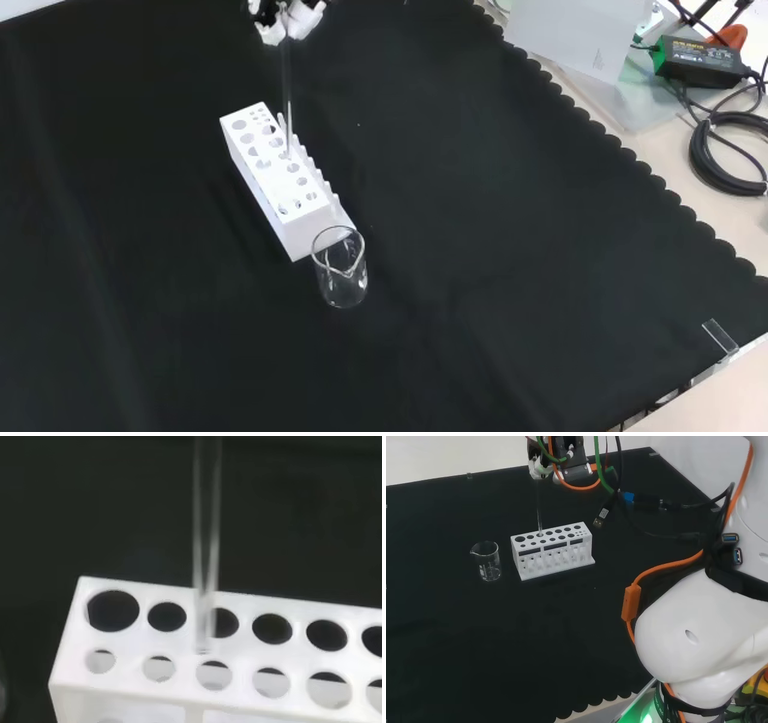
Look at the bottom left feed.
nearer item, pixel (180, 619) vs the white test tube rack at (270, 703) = white test tube rack at (270, 703)
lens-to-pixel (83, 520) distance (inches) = 19.9
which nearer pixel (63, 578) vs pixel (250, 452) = pixel (63, 578)
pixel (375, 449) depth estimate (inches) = 22.6
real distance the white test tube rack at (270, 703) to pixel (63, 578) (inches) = 8.4
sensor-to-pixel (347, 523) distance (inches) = 20.3
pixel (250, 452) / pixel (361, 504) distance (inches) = 4.3
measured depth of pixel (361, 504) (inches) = 20.9
